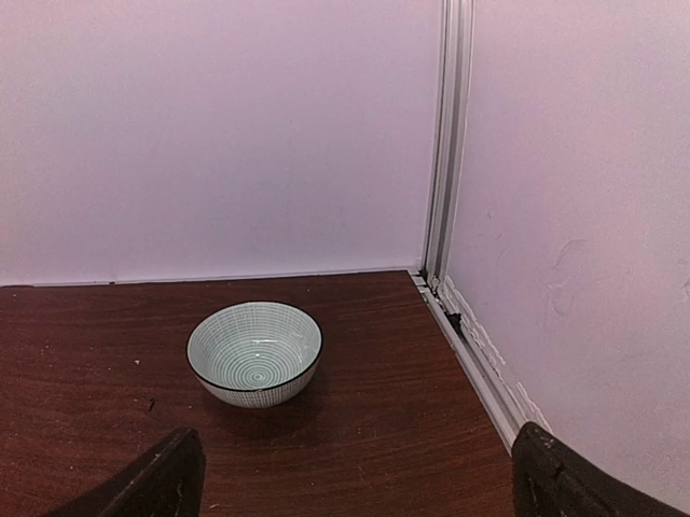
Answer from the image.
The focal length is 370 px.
What is the depth separation between the spot at 163,473 and the spot at 326,447, the farther of the two? I need it in meters. Number only. 0.187
What is the depth separation between the spot at 536,121 and the spot at 392,98, the farther of the two? I need it in meters. Number only. 0.138
What is the depth separation between the spot at 404,37 and the spot at 458,260, the farther of the two? I need it in meters. Number only. 0.086
how far away is the spot at 631,218 from the camera in this shot
I need it in meters. Number only. 0.204
What is the true 3D distance from the spot at 404,37 to the spot at 163,473? I need it in meters. Number only. 0.484
The spot at 536,121 from the spot at 392,98, distance? I need it in meters. Number only. 0.198
